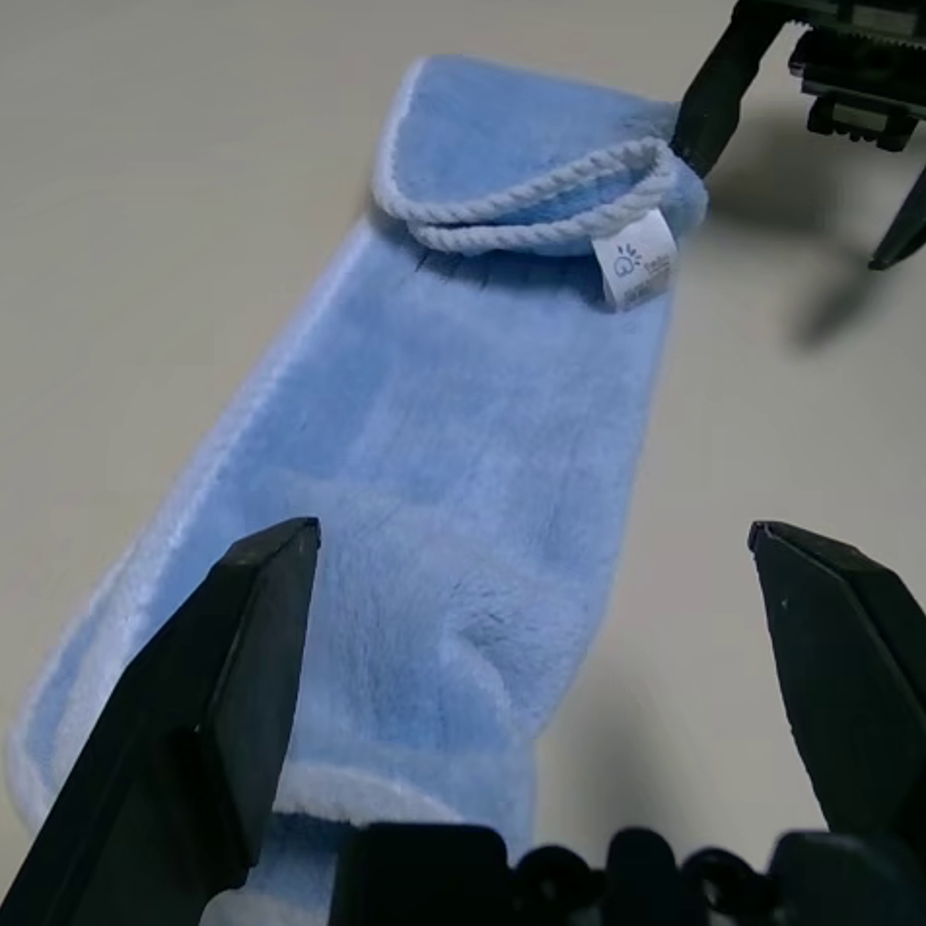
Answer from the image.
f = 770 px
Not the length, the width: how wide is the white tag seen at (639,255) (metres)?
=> 0.023
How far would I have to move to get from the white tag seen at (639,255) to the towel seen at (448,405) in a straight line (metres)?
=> 0.075
